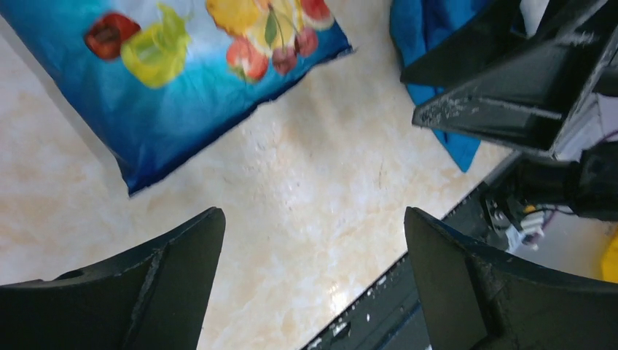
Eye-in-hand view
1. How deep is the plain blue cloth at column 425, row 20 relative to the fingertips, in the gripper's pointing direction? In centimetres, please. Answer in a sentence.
Measured along the approach axis, the fingertips are short of the plain blue cloth at column 425, row 20 by 24.0 cm.
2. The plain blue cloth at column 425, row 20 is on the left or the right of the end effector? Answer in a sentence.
To bring the tool in line with the plain blue cloth at column 425, row 20, nudge it right.
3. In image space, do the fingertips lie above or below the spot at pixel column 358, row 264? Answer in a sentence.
In the picture, the fingertips are above the spot at pixel column 358, row 264.
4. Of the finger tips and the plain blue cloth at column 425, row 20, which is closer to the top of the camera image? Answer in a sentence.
The plain blue cloth at column 425, row 20 is nearer the top of the camera image than the finger tips.
